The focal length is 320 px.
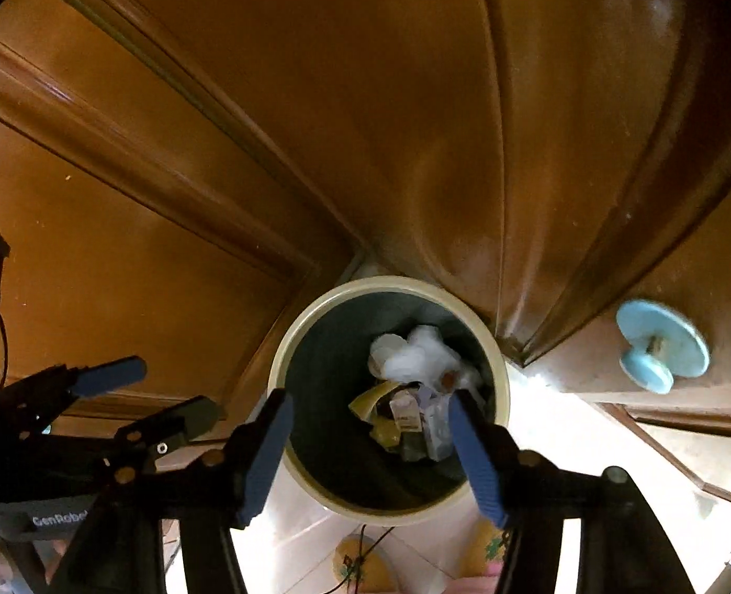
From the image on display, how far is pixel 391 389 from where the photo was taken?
0.414 m

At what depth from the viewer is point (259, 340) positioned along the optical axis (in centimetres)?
44.1

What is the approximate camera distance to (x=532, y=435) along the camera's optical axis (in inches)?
15.47

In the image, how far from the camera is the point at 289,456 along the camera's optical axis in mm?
276

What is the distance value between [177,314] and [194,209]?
11.9 centimetres

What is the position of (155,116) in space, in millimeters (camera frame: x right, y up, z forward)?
(-165, 144, 183)

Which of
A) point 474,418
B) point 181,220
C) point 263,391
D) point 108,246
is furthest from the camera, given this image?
point 263,391

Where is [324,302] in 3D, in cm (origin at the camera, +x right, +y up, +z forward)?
(-3.7, -0.5, 28.6)

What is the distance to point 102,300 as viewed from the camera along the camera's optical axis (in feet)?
0.733

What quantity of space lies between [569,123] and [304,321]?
26.6 cm

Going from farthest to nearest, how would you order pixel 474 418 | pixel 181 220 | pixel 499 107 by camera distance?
pixel 181 220 > pixel 474 418 > pixel 499 107

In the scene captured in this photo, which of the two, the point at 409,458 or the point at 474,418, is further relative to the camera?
the point at 409,458

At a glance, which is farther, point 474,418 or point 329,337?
point 329,337

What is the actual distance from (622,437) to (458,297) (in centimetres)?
36.7

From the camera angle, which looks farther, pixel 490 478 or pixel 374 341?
pixel 374 341

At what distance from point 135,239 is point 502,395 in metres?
0.349

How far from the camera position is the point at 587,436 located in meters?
0.359

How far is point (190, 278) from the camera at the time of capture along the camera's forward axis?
0.302 m

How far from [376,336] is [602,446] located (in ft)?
1.273

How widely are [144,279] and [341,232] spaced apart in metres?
0.269

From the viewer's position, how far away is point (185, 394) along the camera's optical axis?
14.49 inches

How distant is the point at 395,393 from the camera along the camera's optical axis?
417 mm

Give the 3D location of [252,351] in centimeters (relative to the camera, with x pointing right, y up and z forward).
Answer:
(-16.5, -7.9, 44.2)
